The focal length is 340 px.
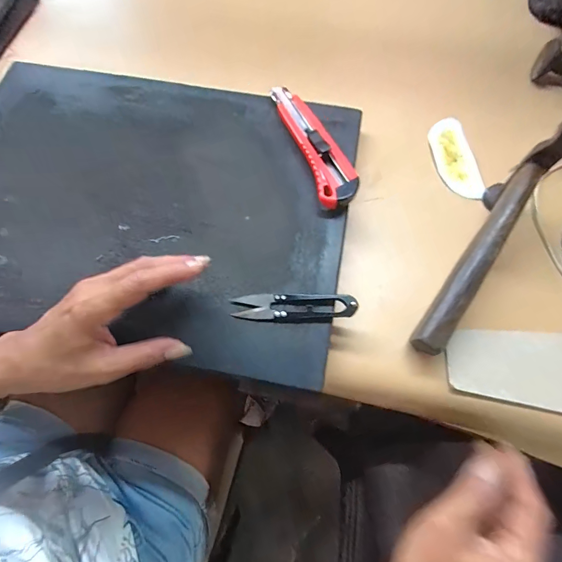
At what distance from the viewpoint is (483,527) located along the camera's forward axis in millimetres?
210

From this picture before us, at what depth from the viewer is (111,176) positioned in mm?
331

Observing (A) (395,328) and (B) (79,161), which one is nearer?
(A) (395,328)

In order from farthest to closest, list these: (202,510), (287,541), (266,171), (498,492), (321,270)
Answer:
(287,541) → (202,510) → (266,171) → (321,270) → (498,492)

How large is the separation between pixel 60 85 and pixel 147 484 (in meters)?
0.443

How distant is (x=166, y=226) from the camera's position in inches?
12.13

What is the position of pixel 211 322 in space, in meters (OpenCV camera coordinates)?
(-0.056, 0.034, 0.273)

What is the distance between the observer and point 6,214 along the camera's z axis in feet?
1.026

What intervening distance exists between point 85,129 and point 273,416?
89.1 cm

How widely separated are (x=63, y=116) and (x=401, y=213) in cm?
36.8

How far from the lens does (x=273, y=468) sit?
1.009m

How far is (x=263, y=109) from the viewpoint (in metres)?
0.364

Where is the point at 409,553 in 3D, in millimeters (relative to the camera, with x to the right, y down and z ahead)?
(83, 175, 216)

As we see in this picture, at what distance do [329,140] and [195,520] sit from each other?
41.5 centimetres

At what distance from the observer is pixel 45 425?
1.240 ft

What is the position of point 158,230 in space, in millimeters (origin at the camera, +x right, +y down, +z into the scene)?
(-110, -45, 306)

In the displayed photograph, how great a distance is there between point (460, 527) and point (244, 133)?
0.364 m

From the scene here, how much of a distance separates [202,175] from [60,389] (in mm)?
218

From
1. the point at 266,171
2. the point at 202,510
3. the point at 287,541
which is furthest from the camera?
the point at 287,541

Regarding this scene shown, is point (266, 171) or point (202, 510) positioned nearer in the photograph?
point (266, 171)

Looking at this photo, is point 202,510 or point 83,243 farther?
point 202,510

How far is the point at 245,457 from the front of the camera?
39.88 inches

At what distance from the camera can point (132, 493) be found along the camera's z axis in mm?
345
